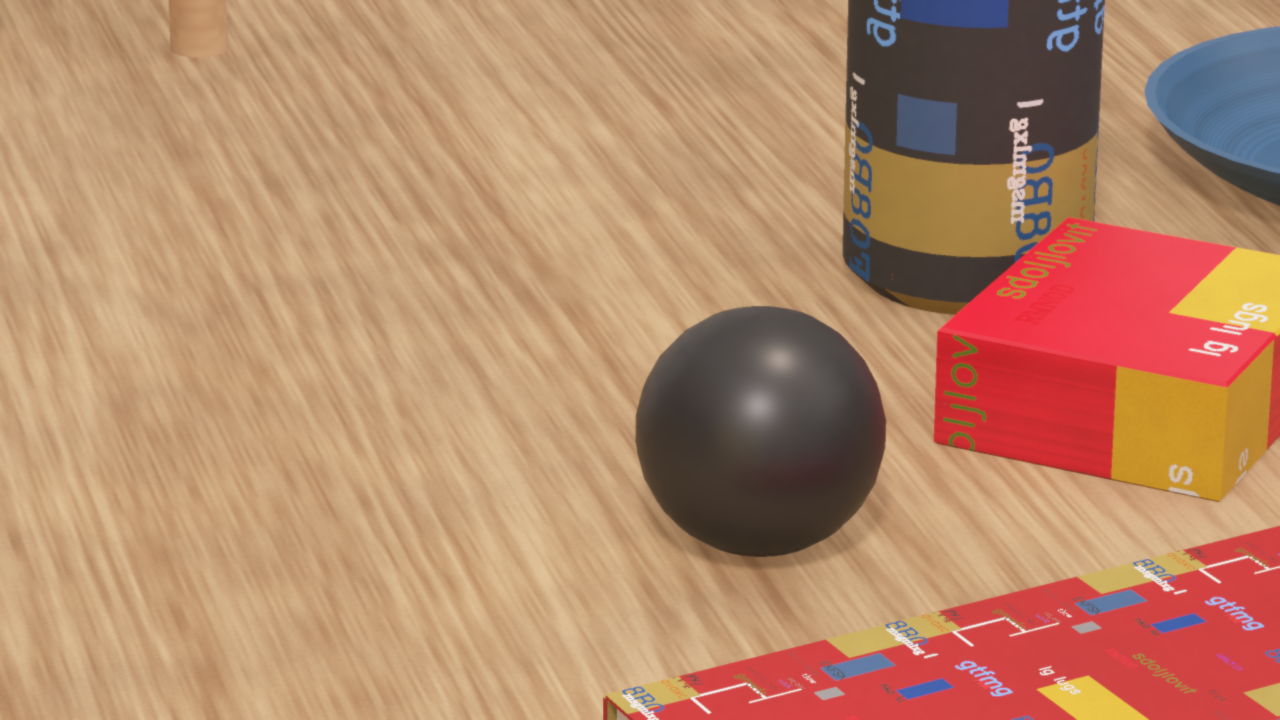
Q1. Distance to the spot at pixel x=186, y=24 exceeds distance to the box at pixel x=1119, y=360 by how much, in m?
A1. 0.283 m

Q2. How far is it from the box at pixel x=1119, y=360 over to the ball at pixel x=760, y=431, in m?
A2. 0.106 m

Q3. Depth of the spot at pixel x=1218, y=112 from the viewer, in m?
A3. 1.215 m

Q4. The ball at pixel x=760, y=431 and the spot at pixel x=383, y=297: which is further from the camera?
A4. The spot at pixel x=383, y=297

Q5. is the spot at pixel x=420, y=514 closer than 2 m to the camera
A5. Yes

